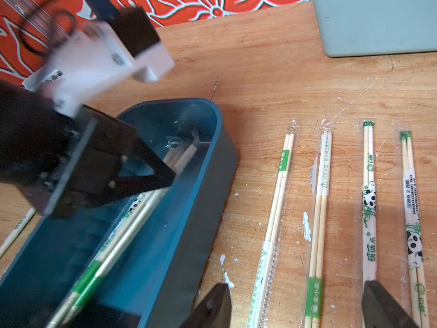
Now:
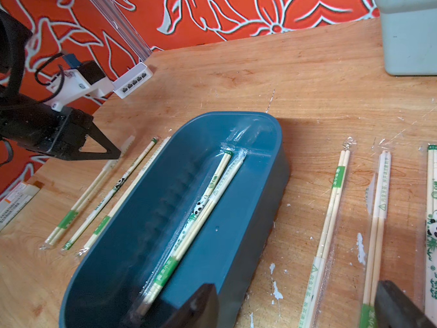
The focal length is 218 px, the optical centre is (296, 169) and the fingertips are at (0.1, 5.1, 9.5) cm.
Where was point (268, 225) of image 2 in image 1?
[217, 217]
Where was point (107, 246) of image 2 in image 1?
[31, 263]
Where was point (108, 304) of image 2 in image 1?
[31, 324]
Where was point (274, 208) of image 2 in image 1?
[222, 199]
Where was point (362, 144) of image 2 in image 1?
[306, 126]
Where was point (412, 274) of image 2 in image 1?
[352, 242]
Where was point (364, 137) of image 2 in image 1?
[307, 119]
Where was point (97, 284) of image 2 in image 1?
[21, 306]
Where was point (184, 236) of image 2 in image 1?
[114, 235]
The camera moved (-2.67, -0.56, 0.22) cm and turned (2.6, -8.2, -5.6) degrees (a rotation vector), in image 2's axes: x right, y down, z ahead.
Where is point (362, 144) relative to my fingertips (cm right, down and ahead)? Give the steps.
Same point in image 1: (306, 126)
Lens distortion: small
With the camera's turn undone = (306, 126) rotated by (-2.6, 8.2, 5.6) degrees = (341, 138)
Disparity in x = 341 − 362 = -21 px
Pixels from centre = 341 − 296 = 45 px
Depth = (focal length × move right − pixels from centre × move ahead) ÷ disparity = (218 × (-2.67) − 45 × 0.22) ÷ (-21) = (-582.06 − 9.9) ÷ (-21) = -591.96 ÷ (-21) = 28.2 cm
Right of the camera ≈ 8.6 cm
Down from the camera ≈ -3.0 cm
Offset = (right, down, depth) − fingertips = (8.6, -3.0, 28.2) − (0.1, 5.1, 9.5) = (8.5, -8.1, 18.7) cm
Would closing now pinch that exact spot? no
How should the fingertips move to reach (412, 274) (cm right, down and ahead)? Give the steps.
Same point in image 1: (352, 242)
Lens distortion: small
With the camera's turn undone = (352, 242) rotated by (-2.6, 8.2, 5.6) degrees = (379, 264)
Disparity in x = 379 − 412 = -33 px
Pixels from centre = 379 − 296 = 83 px
Depth = (focal length × move right − pixels from centre × move ahead) ÷ disparity = (218 × (-2.67) − 83 × 0.22) ÷ (-33) = (-582.06 − 18.26) ÷ (-33) = -600.32 ÷ (-33) = 18.2 cm
Right of the camera ≈ 9.7 cm
Down from the camera ≈ 8.2 cm
Offset = (right, down, depth) − fingertips = (9.7, 8.2, 18.2) − (0.1, 5.1, 9.5) = (9.6, 3.1, 8.7) cm
Would closing now pinch that exact spot? no
